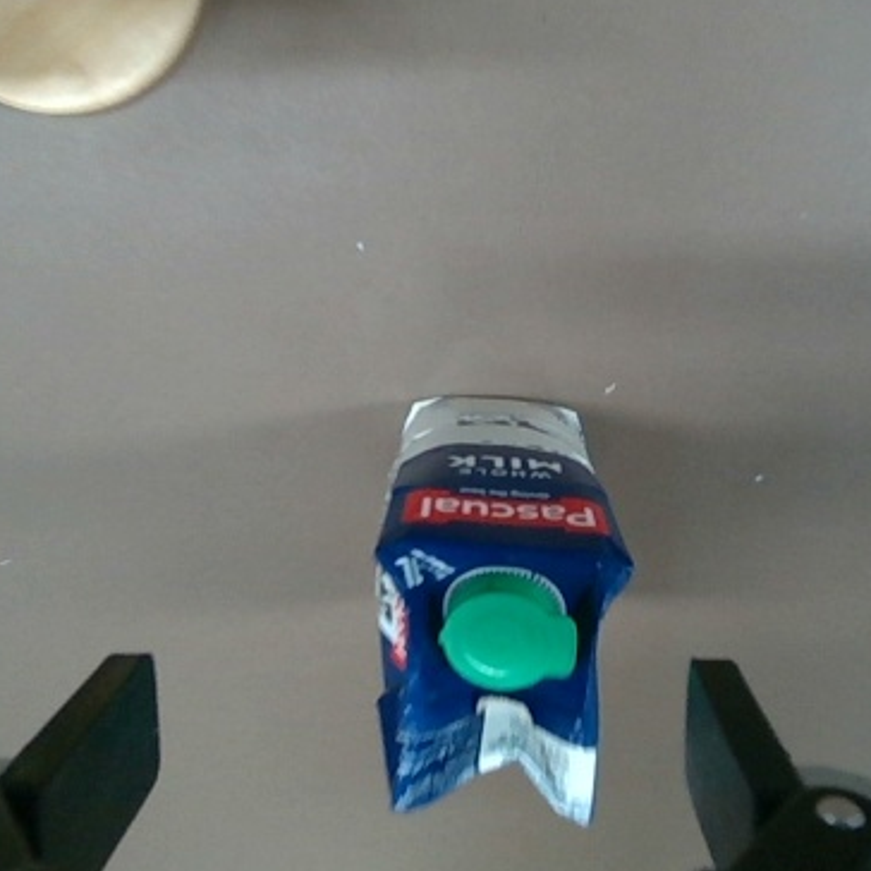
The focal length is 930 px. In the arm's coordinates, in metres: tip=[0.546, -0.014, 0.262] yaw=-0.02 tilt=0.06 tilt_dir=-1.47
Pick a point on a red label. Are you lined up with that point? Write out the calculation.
Red label: at (431, 508)
Spot straight below the gripper: (437, 556)
Offset right in the image ≈ -0.002 m
Offset up in the image ≈ 0.008 m
Image right, in the arm's axes = (cos(yaw), sin(yaw)) = (cos(-0.02), sin(-0.02)) = (1.000, -0.020)
Image up, in the arm's axes = (-sin(yaw), cos(yaw)) = (0.020, 1.000)
Move = offset right * image right + offset up * image up = -0.002 * (1.000, -0.020) + 0.008 * (0.020, 1.000) = (-0.002, 0.008) m
Goal = tip + move = (0.546, -0.014) + (-0.002, 0.008) = (0.544, -0.006) m
Length of the move = sqrt((-0.002)^2 + 0.008^2) = 0.008 m
Lined up (within 0.02 m)? 0.008 < 0.02, so yes
